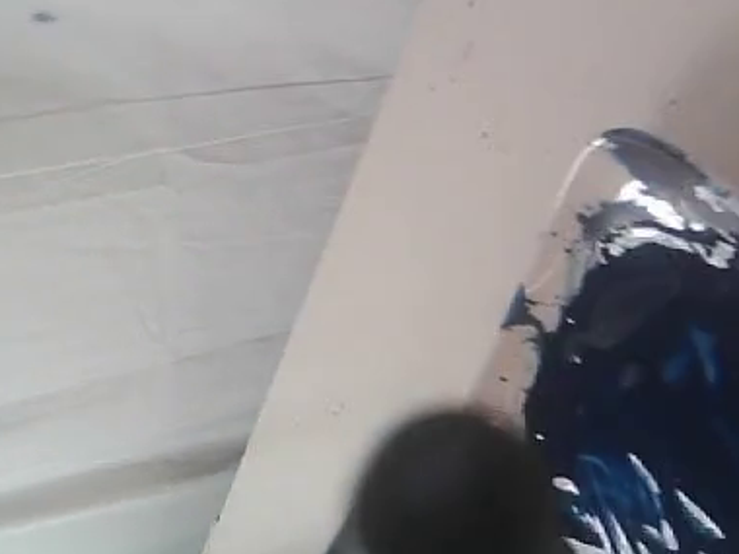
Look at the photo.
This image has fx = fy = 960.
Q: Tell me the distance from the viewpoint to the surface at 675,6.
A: 27.8 centimeters
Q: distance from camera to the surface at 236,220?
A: 74.4 centimeters
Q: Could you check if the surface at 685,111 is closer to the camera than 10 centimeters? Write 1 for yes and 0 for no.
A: 0
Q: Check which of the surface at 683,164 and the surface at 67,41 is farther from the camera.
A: the surface at 67,41
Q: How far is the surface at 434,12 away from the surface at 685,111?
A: 15.6 centimeters
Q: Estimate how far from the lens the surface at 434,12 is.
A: 40.8 centimeters
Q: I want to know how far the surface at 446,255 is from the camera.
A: 43.7 centimeters
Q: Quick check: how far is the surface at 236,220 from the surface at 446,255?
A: 33.8 centimeters
